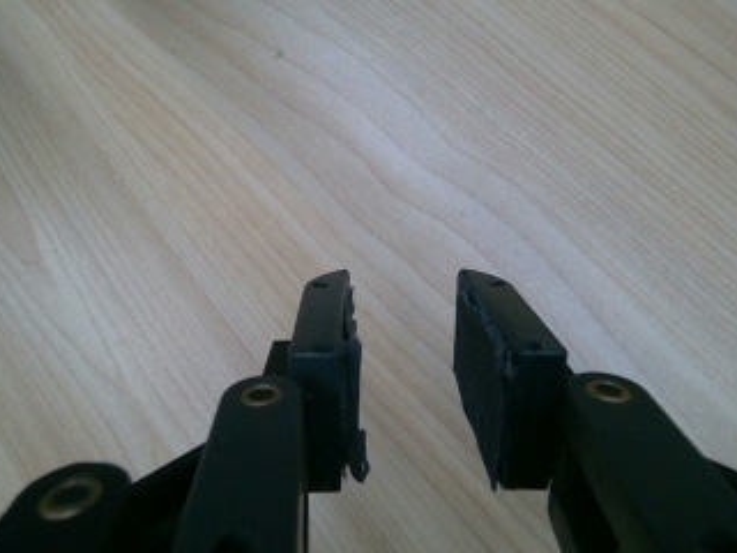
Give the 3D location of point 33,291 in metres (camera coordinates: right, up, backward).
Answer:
(-0.110, -0.005, -0.161)

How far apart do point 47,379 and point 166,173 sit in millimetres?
77

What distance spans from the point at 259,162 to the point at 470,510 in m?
0.13

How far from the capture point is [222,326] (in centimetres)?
15.8

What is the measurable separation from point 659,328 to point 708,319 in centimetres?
1.6

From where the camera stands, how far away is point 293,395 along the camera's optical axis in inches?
2.76

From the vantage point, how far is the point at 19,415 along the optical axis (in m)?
0.15

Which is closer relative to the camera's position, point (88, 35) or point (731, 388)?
point (731, 388)

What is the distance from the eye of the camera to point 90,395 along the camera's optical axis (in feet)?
0.50

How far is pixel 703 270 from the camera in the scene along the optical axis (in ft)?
0.54

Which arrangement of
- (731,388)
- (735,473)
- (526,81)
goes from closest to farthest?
(735,473) → (731,388) → (526,81)

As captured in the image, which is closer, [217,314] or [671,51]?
[217,314]

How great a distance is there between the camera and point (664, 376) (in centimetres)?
15.5

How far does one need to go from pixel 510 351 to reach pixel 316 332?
0.098 feet

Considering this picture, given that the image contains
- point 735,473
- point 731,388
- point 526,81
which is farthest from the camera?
point 526,81

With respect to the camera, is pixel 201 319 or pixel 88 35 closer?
pixel 201 319

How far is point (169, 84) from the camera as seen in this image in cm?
18.1

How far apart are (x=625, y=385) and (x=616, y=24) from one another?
0.555 ft

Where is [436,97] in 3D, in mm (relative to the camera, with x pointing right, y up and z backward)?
(24, 64, -180)

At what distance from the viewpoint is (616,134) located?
17.6cm

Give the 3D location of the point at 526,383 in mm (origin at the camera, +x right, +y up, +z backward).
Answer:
(23, -16, -74)

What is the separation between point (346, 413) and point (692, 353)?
0.13 meters

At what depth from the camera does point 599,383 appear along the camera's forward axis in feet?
0.24
